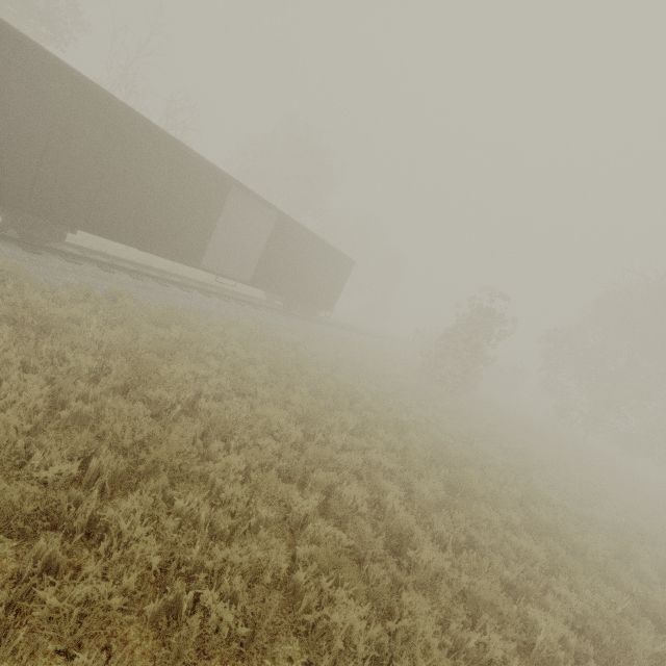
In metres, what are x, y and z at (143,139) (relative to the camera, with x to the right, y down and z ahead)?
(-5.57, -5.66, 9.76)

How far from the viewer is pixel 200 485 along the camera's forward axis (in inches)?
195

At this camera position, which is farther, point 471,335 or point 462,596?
point 471,335

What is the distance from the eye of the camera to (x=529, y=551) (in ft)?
23.0

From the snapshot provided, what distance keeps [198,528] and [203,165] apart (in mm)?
11284

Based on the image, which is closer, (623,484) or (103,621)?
(103,621)

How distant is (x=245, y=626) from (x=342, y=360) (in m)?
12.1

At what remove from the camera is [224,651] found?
3131 millimetres

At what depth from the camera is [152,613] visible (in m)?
3.02

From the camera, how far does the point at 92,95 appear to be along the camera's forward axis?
848 cm

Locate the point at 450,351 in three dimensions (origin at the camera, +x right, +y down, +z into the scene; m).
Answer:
(6.84, 1.06, 19.45)

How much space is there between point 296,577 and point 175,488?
6.78 ft

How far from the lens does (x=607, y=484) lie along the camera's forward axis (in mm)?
16844

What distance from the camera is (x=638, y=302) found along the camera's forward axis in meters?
24.9

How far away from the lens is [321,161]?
33188 mm

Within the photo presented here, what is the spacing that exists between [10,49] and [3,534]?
975cm

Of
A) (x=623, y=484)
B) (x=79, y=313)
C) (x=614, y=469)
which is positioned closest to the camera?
(x=79, y=313)

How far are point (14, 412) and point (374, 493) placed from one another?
5.77m

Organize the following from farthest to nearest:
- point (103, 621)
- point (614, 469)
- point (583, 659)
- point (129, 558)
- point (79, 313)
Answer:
point (614, 469), point (79, 313), point (583, 659), point (129, 558), point (103, 621)

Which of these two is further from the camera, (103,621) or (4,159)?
(4,159)

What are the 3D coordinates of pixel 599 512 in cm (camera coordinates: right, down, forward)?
(837, 563, 1045)

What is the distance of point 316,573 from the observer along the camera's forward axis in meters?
4.15
